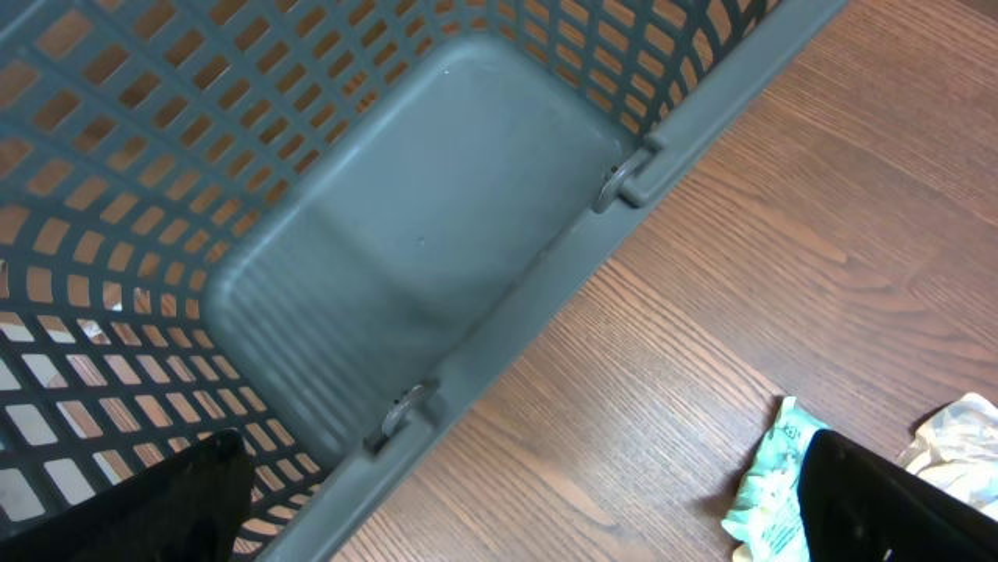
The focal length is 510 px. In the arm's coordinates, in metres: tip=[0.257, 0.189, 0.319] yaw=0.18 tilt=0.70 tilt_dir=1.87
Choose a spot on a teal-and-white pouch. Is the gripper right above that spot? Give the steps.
Teal-and-white pouch: pixel (767, 487)
Where the gripper would land: (540, 420)
Gap right in the picture ~ 0.163 m
Gap up in the picture ~ -0.045 m
Picture right, in the arm's axes = (cos(yaw), sin(yaw)) = (cos(0.18), sin(0.18)) = (0.984, 0.179)
Picture up, in the arm's axes = (-sin(yaw), cos(yaw)) = (-0.179, 0.984)
Move = gap right * picture right + gap up * picture up = 0.163 * (0.984, 0.179) + (-0.045) * (-0.179, 0.984) = (0.168, -0.015) m
Target = tip + move = (0.257, 0.189) + (0.168, -0.015) = (0.425, 0.174) m
Length of the move = sqrt(0.168**2 + (-0.015)**2) = 0.169 m
Lined up (within 0.02 m)? 0.169 >= 0.02, so no
